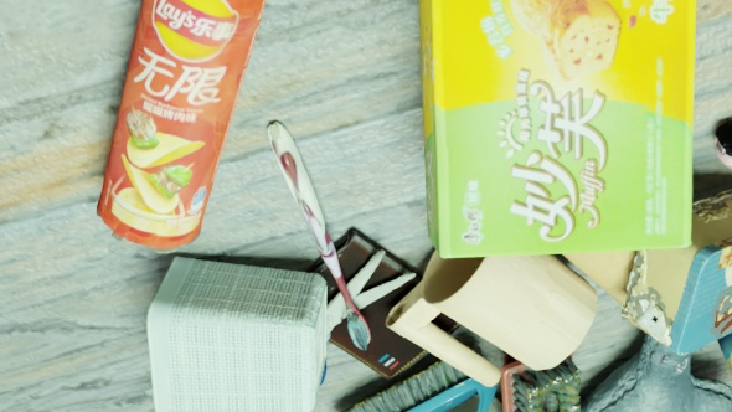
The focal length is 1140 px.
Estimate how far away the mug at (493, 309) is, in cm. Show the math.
Opposite edges: (386, 320), (593, 320)
Real size across the line of sight: about 15.3 cm
Size in the image = 593 - 386 = 207 px
Depth = focal length * real size / size in the image = 1140 * 15.3 / 207 = 84.3 cm
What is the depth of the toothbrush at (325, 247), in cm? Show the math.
Opposite edges: (274, 120), (367, 348)
Real size across the line of sight: about 17.5 cm
Size in the image = sqrt((367 - 274)^2 + (348 - 120)^2) = 246 px
Depth = focal length * real size / size in the image = 1140 * 17.5 / 246 = 81.1 cm
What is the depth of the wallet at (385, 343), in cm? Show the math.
Opposite edges: (381, 245), (381, 377)
Real size across the line of sight: about 10.2 cm
Size in the image = 377 - 245 = 132 px
Depth = focal length * real size / size in the image = 1140 * 10.2 / 132 = 88.1 cm
